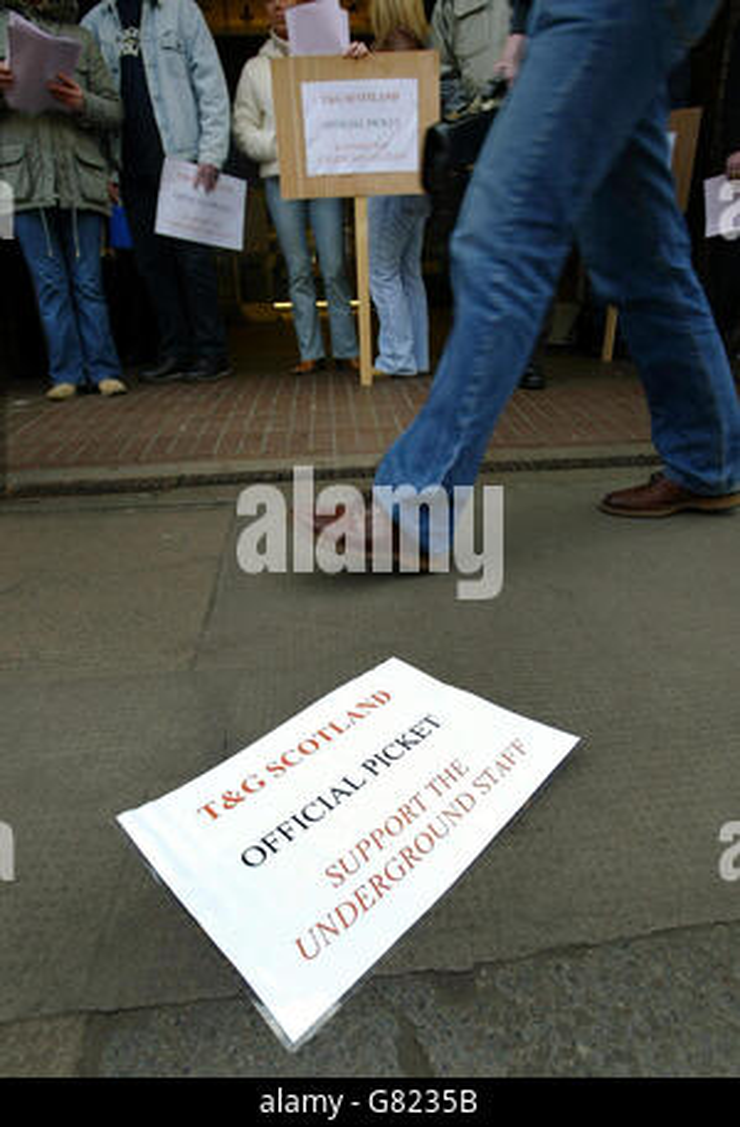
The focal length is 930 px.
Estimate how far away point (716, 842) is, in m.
1.292
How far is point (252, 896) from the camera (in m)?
1.223
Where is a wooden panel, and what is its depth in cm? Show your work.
Position in the image: (346, 72)
Edge pixels: (282, 163), (437, 57)
Size in the image = √((437 − 282)² + (163 − 57)²) = 188 px
Actual size ≈ 69.0 cm
Distance from the camera = focal length × actual size ÷ size in the image = 930 × 69.0 ÷ 188 = 341.3 cm
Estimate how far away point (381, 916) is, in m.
1.201
